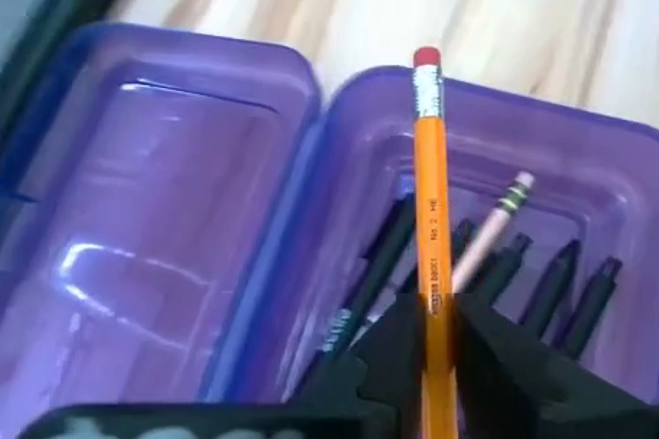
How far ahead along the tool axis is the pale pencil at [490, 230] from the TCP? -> The pale pencil at [490, 230] is 7.7 cm ahead.
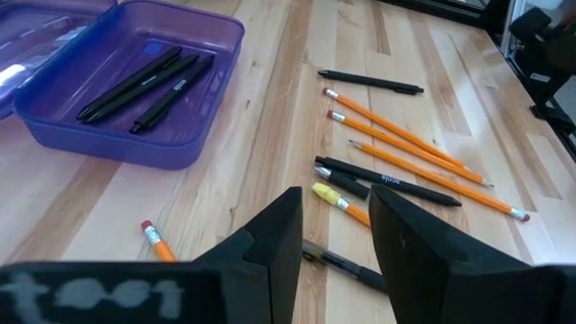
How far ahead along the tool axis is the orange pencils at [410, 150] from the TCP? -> The orange pencils at [410, 150] is 23.4 cm ahead.
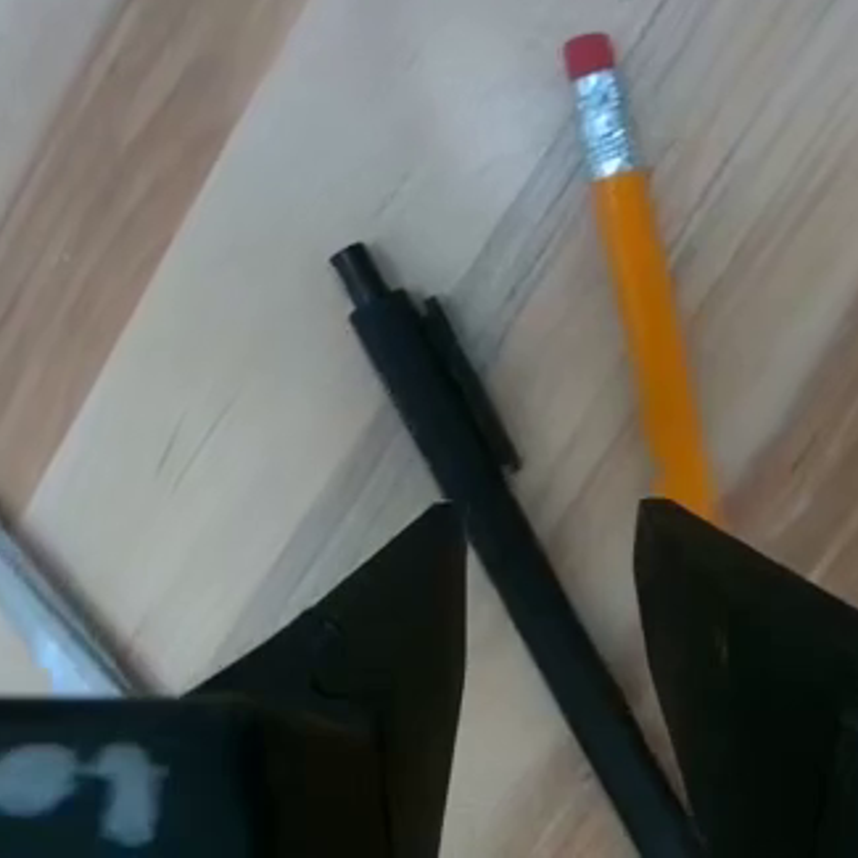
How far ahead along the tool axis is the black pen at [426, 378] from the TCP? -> The black pen at [426, 378] is 2.4 cm ahead.
